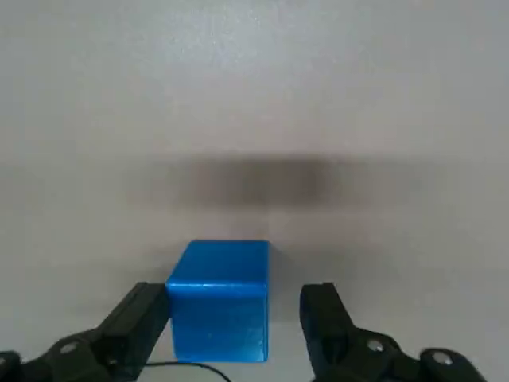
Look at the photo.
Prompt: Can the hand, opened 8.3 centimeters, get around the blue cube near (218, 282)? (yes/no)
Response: Yes

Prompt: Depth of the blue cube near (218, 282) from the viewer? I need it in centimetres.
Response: The picture puts the blue cube near (218, 282) at a depth of 14.7 centimeters.

